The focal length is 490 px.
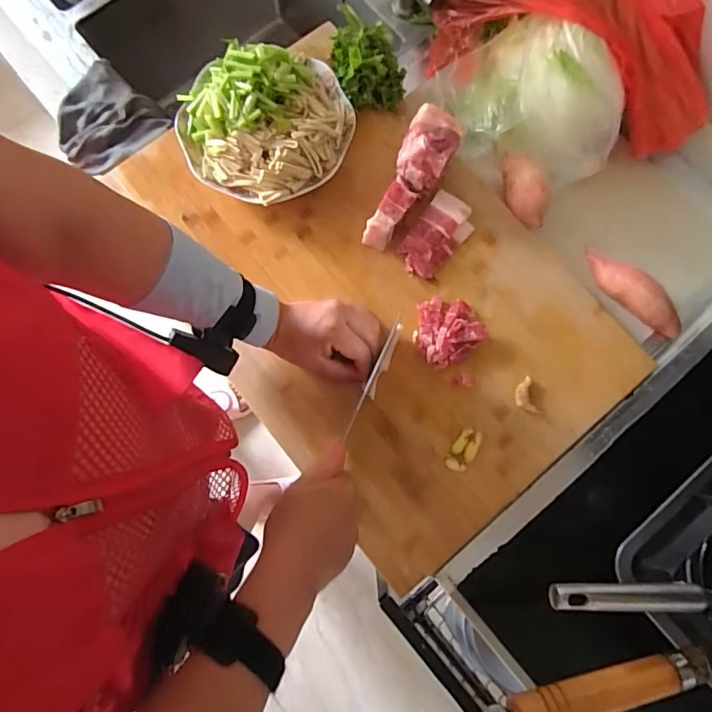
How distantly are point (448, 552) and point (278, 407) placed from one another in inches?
9.45

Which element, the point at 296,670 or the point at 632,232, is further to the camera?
the point at 296,670

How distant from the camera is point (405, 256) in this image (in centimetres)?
57.6

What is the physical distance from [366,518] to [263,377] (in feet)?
0.634

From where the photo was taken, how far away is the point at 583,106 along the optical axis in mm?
537

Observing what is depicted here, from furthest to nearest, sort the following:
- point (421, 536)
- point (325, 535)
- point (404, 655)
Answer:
1. point (404, 655)
2. point (421, 536)
3. point (325, 535)

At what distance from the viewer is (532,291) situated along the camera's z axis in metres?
0.569

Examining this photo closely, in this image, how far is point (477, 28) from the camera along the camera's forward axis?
0.603 m

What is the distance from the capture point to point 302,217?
0.589 metres

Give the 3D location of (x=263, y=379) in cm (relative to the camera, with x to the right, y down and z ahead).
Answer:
(-10.6, 2.6, 56.0)

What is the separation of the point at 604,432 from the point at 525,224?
0.847ft

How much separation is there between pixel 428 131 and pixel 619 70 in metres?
0.221

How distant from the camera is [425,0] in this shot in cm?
62.5

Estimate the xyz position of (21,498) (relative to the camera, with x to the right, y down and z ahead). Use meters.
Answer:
(-0.175, 0.074, 0.256)

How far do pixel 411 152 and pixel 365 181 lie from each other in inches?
2.86

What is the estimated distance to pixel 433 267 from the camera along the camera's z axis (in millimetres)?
573

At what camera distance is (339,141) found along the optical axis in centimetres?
57.5

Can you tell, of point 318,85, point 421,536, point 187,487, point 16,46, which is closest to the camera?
point 187,487

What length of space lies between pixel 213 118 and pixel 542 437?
507 millimetres

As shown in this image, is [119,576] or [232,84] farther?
[232,84]

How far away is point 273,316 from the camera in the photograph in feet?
1.635

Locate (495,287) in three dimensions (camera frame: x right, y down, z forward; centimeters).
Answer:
(16.3, -8.0, 57.4)

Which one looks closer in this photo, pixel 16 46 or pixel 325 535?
pixel 325 535
